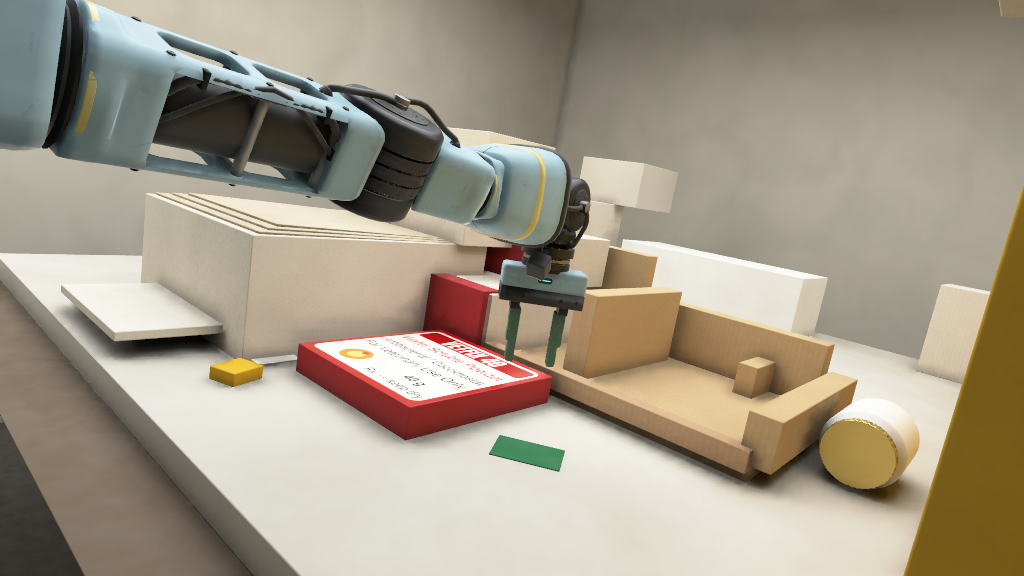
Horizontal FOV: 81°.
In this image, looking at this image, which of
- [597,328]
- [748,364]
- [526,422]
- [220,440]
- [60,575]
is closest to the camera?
[220,440]

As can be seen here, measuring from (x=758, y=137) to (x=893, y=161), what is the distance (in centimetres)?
63.5

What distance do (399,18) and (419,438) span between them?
8.535ft

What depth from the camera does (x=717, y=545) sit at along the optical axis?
0.702 metres

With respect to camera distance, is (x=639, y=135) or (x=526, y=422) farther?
(x=639, y=135)

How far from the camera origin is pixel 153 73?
339mm

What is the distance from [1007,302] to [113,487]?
2.812ft

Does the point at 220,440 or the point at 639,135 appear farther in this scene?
the point at 639,135

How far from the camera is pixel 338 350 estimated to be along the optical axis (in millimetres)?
1011

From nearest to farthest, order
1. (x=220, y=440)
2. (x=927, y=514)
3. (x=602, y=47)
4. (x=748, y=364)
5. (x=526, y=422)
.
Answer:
(x=927, y=514), (x=220, y=440), (x=526, y=422), (x=748, y=364), (x=602, y=47)

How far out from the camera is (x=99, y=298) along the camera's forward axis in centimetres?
108.9

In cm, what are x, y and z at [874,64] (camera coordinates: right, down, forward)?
(167.5, -103.3, 279.2)

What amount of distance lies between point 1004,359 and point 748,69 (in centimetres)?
320.7

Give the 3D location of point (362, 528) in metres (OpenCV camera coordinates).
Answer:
(-0.154, 0.247, 0.621)

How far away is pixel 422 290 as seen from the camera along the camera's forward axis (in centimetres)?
127.4

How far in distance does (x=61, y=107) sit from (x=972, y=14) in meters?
3.298

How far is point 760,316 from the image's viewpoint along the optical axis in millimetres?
2079

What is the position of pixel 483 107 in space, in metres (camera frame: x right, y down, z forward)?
(-0.163, -1.034, 3.460)

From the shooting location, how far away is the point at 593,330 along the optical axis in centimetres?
113.8

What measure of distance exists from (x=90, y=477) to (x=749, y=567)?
2.514ft

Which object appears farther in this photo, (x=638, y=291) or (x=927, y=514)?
(x=638, y=291)

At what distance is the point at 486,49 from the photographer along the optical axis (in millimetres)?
3374

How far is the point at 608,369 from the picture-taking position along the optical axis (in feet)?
3.990
